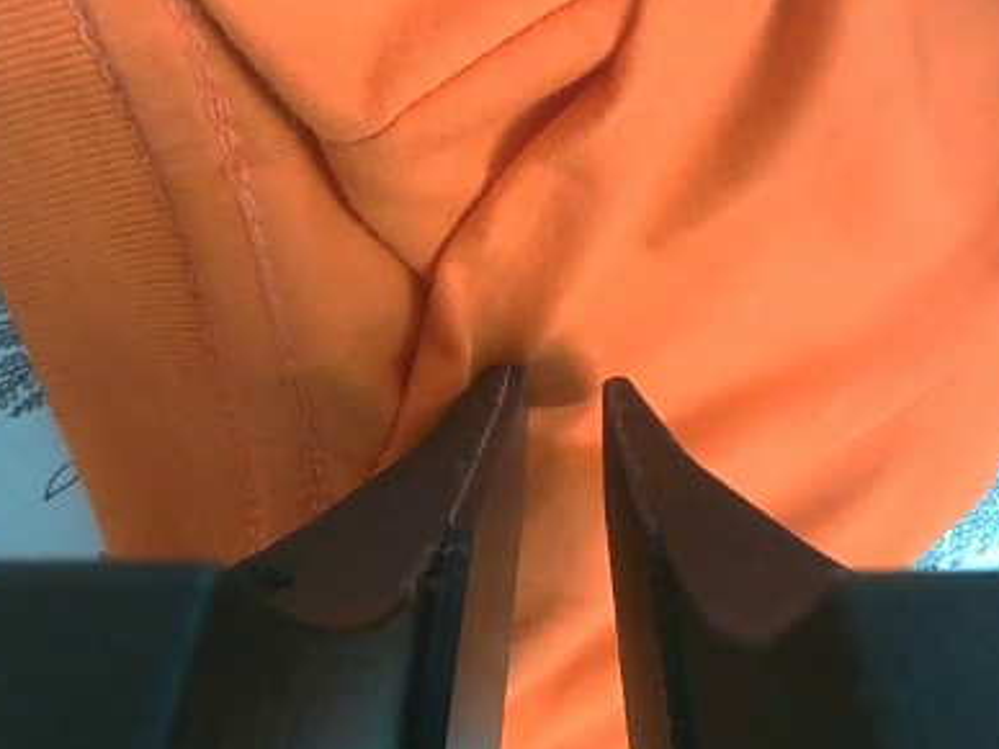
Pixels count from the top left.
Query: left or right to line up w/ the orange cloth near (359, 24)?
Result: left
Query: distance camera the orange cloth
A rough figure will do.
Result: roughly 10 cm
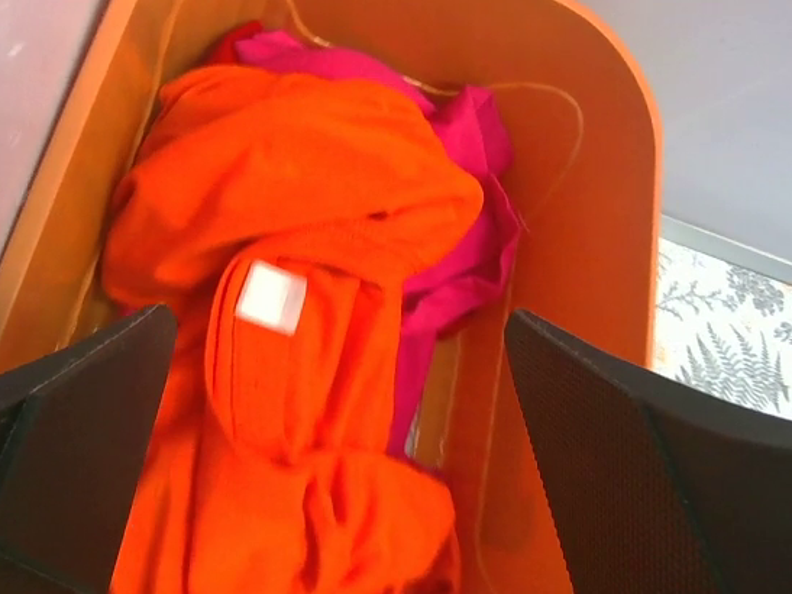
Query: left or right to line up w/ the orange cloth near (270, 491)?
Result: left
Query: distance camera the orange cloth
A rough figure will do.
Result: roughly 24 cm
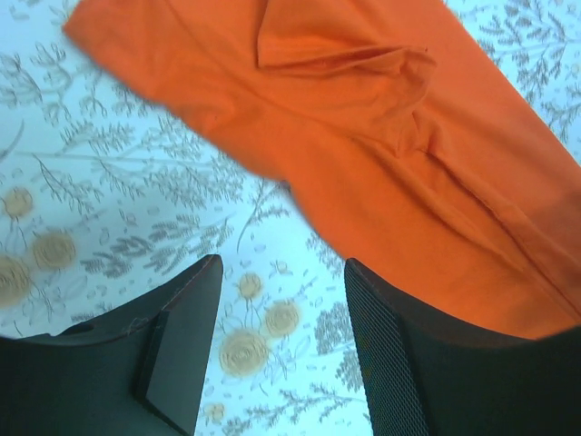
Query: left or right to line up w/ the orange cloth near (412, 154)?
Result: right
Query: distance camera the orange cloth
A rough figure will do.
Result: roughly 30 cm
